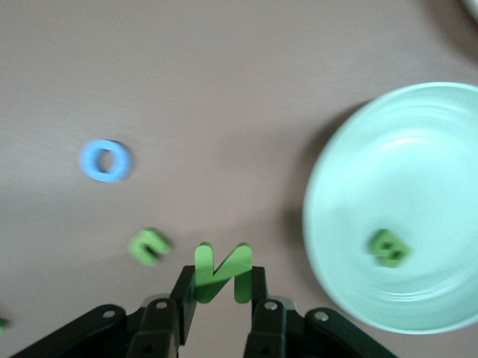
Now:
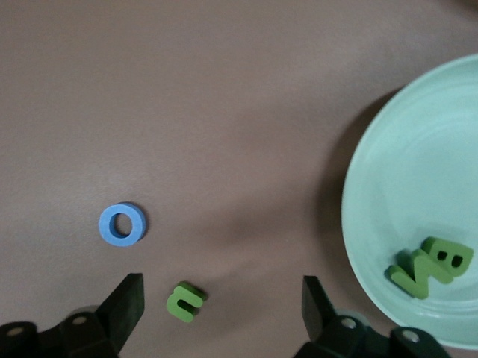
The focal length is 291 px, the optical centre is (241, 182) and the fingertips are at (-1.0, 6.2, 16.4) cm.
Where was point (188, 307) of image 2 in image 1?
[152, 252]
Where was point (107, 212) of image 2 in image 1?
[92, 145]
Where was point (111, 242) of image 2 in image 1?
[91, 174]
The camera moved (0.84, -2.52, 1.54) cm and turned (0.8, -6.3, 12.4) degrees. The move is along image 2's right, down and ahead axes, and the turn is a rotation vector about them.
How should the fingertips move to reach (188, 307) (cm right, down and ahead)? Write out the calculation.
In image 1: (152, 252)
Lens distortion: small
Corrected for the turn = (152, 252) rotated by (-0.8, 6.3, -12.4) degrees = (202, 268)
Shift in y = 268 - 307 = -39 px
Pixels from centre = 268 - 182 = 86 px
Depth = (focal length * move down - pixels from centre * move ahead) / shift = (291 * (-2.52) - 86 * 1.54) / (-39) = (-733.32 - 132.44) / (-39) = -865.76 / (-39) = 22.2 cm
Right of the camera: about -4.1 cm
Down from the camera: about 9.7 cm
From the fingertips = (right, down, depth) - fingertips = (-4.1, 9.7, 22.2) - (-1.0, 6.2, 16.4) = (-3.1, 3.5, 5.8) cm
Between the fingers? no
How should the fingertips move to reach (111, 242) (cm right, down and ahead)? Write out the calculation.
In image 1: (91, 174)
Lens distortion: small
Corrected for the turn = (91, 174) rotated by (-0.8, 6.3, -12.4) degrees = (131, 206)
Shift in y = 206 - 242 = -36 px
Pixels from centre = 206 - 182 = 24 px
Depth = (focal length * move down - pixels from centre * move ahead) / shift = (291 * (-2.52) - 24 * 1.54) / (-36) = (-733.32 - 36.96) / (-36) = -770.28 / (-36) = 21.4 cm
Right of the camera = (x - centre x) * depth / focal length = (111 - 241) * 21.4 / 291 = -9.6 cm
Down from the camera = (y - centre y) * depth / focal length = (242 - 182) * 21.4 / 291 = 4.4 cm
From the fingertips = (right, down, depth) - fingertips = (-9.6, 4.4, 21.4) - (-1.0, 6.2, 16.4) = (-8.6, -1.8, 5.0) cm
Between the fingers? no
